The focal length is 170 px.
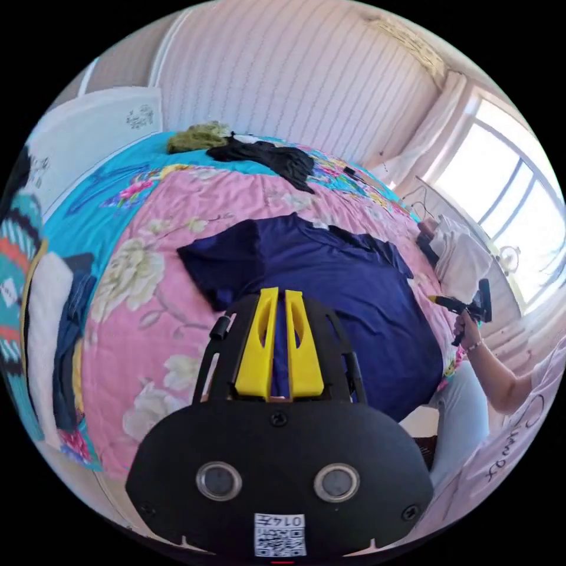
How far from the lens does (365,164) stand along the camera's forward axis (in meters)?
1.773

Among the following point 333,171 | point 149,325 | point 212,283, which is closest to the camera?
point 149,325

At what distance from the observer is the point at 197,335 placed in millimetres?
227

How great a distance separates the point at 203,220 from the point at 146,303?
0.250 metres

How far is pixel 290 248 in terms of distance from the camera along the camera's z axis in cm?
39.8

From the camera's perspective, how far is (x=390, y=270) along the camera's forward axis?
1.656ft

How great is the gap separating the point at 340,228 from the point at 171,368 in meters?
0.572

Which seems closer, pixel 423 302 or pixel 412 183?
pixel 423 302

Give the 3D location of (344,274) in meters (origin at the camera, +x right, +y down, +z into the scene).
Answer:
(0.150, -0.037, 0.411)

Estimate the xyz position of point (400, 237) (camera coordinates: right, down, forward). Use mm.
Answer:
(591, -265, 714)

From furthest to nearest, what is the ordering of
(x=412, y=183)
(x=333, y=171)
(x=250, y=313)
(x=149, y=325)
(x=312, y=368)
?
(x=412, y=183), (x=333, y=171), (x=149, y=325), (x=250, y=313), (x=312, y=368)

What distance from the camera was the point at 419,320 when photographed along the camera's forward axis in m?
0.415

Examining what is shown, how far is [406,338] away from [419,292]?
249mm

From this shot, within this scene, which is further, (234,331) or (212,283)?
(212,283)

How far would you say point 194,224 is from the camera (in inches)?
14.09

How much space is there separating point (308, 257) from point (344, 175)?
111.5 cm

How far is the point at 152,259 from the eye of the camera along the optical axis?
0.918 ft

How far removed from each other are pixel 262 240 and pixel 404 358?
45.1 centimetres

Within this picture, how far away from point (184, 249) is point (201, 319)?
0.554 ft

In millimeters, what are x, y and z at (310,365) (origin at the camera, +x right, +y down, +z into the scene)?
(11, 35, 70)

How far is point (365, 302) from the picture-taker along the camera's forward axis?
14.83 inches

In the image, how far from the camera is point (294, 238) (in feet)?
1.393

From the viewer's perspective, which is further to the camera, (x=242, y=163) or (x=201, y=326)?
(x=242, y=163)
